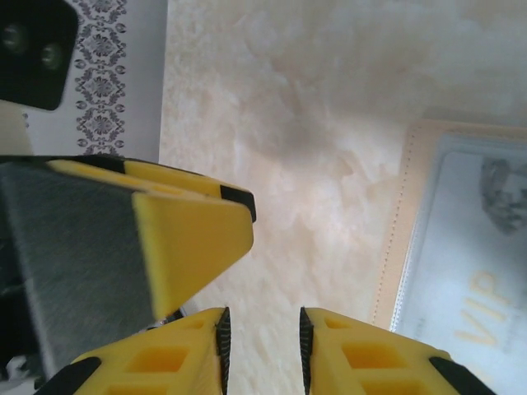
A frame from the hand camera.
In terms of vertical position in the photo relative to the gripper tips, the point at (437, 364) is further down.
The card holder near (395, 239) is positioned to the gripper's right.
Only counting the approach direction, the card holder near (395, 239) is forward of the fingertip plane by 5.5 centimetres.
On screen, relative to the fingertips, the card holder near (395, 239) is higher.
